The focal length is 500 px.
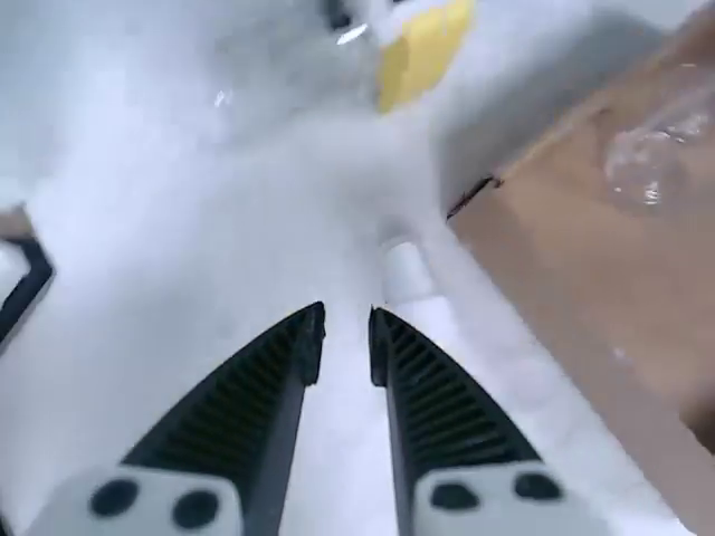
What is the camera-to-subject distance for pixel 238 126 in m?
0.217

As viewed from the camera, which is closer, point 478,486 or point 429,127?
point 478,486

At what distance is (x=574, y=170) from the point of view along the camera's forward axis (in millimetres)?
232

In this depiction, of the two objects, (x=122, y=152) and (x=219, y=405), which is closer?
(x=219, y=405)

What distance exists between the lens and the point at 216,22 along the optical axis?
0.747ft

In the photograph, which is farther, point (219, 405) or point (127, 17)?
point (127, 17)

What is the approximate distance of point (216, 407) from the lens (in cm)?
9.8

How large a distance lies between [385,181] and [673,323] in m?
0.142

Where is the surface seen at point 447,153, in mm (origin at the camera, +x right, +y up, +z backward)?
(35, 52, -226)

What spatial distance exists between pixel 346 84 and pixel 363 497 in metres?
0.173

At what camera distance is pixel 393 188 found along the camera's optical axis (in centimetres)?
21.9

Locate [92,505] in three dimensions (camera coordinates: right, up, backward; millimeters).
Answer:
(-40, -34, -73)

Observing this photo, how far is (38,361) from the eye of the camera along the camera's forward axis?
18.4cm

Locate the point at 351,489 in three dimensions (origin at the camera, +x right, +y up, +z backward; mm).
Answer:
(-6, -82, -187)

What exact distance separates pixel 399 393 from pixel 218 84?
6.78 inches

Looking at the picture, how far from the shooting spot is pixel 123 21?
222mm

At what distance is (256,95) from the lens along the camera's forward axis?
222 millimetres

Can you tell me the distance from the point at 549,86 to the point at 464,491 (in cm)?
21.7

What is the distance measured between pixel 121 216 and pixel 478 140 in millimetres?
156

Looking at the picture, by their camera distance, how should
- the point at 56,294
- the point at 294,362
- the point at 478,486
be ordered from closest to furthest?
1. the point at 478,486
2. the point at 294,362
3. the point at 56,294

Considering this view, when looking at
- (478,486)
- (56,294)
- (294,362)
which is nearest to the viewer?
(478,486)

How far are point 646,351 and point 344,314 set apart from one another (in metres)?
0.133

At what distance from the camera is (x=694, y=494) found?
0.178m
